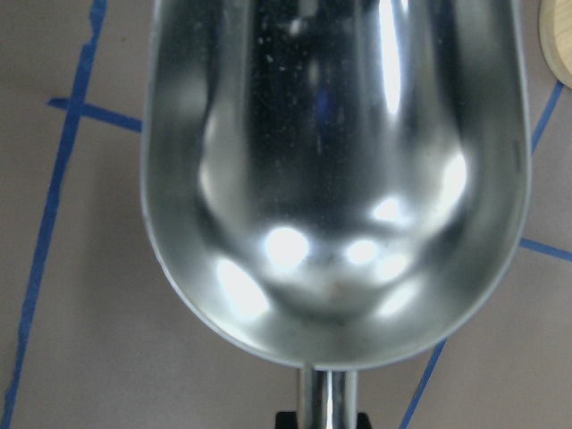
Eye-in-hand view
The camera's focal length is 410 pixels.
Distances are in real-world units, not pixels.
What's the straight distance from the spot at pixel (x=472, y=288) over to the spot at pixel (x=151, y=322)?
Approximately 32.8 centimeters
Is the spot at pixel (x=442, y=369) further away from the camera than the spot at pixel (x=151, y=322)? Return a boolean.
True
Can you tell how far the spot at pixel (x=319, y=203) is from the camera?
Approximately 10.6 centimeters
Between the spot at pixel (x=69, y=40) and the spot at pixel (x=239, y=224), which is further from where the shot was taken?
The spot at pixel (x=69, y=40)
Q: distance between the spot at pixel (x=442, y=369) and the spot at pixel (x=345, y=30)?
Approximately 44.7 centimeters
What distance separates the spot at pixel (x=472, y=288) from the camera?
Approximately 10.2 centimeters
Tell me how far into the scene the spot at pixel (x=345, y=30) sits, measured from the camera.
Approximately 11.2 centimeters
How far would I have to move to get from the spot at pixel (x=69, y=40) to the spot at pixel (x=239, y=224) in a straight line?
Approximately 27.1 centimeters
